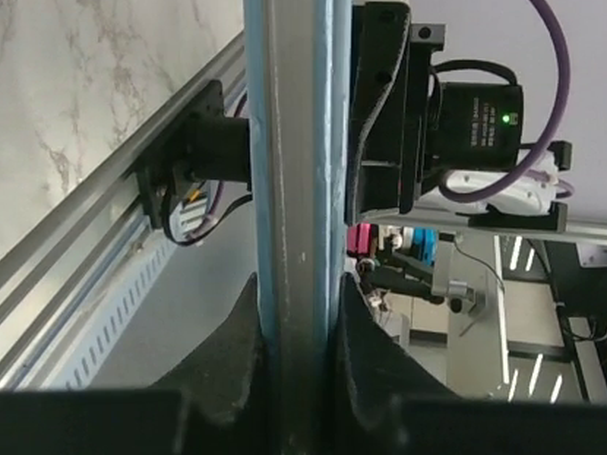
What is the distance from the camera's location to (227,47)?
66.5 cm

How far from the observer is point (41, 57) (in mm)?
336

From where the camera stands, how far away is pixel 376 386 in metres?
0.076

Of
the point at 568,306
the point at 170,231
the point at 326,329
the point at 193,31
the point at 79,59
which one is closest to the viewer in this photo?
the point at 326,329

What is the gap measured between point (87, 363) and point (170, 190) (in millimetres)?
164

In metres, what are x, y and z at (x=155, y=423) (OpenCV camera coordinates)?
(-0.010, 0.014, 0.041)

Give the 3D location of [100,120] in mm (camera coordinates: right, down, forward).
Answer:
(-146, -77, 407)

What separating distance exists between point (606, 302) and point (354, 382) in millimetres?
1021

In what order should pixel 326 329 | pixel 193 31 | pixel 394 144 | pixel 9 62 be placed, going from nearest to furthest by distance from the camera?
1. pixel 326 329
2. pixel 394 144
3. pixel 9 62
4. pixel 193 31

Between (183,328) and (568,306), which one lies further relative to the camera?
(568,306)

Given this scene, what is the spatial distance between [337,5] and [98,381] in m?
0.423

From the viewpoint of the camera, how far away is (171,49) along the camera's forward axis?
512 mm

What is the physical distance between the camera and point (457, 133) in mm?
345

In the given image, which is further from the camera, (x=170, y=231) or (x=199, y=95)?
(x=199, y=95)

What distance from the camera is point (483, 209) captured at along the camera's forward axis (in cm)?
60.9

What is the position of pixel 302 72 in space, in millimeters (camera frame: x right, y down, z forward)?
(0, -22, 79)

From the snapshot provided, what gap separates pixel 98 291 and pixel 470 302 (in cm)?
83.4

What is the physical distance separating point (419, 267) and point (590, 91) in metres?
0.819

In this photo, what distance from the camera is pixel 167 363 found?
0.576m

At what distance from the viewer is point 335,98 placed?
82 millimetres

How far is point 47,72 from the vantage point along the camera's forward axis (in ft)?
1.124

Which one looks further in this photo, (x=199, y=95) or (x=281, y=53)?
(x=199, y=95)
